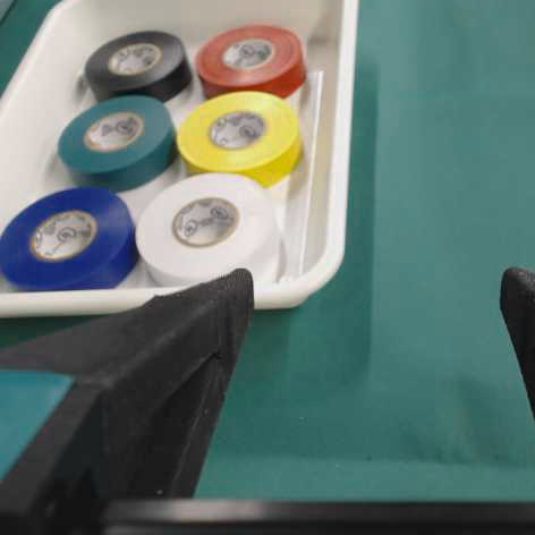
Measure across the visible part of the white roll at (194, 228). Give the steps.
Physical size: about 7.6 cm
Endpoints: (136, 231), (276, 226)
Size in pixels = sqrt((276 - 136)^2 + (231 - 226)^2) = 140 px
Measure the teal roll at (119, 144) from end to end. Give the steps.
Physical size: about 6.7 cm
Endpoints: (70, 169), (170, 119)
Size in pixels = sqrt((170 - 70)^2 + (169 - 119)^2) = 112 px
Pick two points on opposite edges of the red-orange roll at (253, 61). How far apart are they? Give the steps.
Physical size: about 7.2 cm
Endpoints: (196, 62), (303, 61)
Size in pixels = sqrt((303 - 196)^2 + (62 - 61)^2) = 107 px
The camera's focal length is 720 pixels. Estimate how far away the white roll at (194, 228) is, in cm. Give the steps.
Distance = focal length * physical size / size in pixels = 720 * 7.6 / 140 = 39.1 cm
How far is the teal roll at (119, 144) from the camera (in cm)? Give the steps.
Distance = focal length * physical size / size in pixels = 720 * 6.7 / 112 = 43.1 cm
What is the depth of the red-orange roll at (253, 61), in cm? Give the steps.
Distance = focal length * physical size / size in pixels = 720 * 7.2 / 107 = 48.4 cm
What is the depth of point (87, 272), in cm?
37.3
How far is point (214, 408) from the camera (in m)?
0.15
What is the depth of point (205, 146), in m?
0.43
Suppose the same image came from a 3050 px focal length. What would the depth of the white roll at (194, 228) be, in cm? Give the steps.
Distance = focal length * physical size / size in pixels = 3050 * 7.6 / 140 = 165.6 cm
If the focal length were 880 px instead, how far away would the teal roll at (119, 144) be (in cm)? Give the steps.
Distance = focal length * physical size / size in pixels = 880 * 6.7 / 112 = 52.6 cm
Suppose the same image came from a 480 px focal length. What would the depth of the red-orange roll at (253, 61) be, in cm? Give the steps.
Distance = focal length * physical size / size in pixels = 480 * 7.2 / 107 = 32.3 cm
